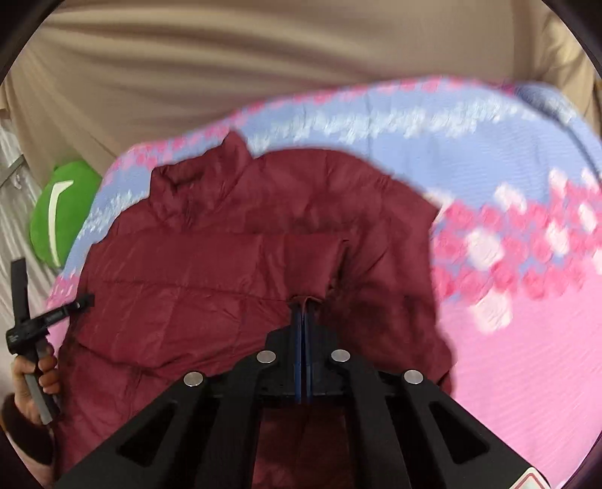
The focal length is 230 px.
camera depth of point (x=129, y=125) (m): 0.360
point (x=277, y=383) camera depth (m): 0.067
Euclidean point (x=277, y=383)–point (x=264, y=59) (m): 0.425
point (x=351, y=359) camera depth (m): 0.074
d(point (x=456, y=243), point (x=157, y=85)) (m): 0.532
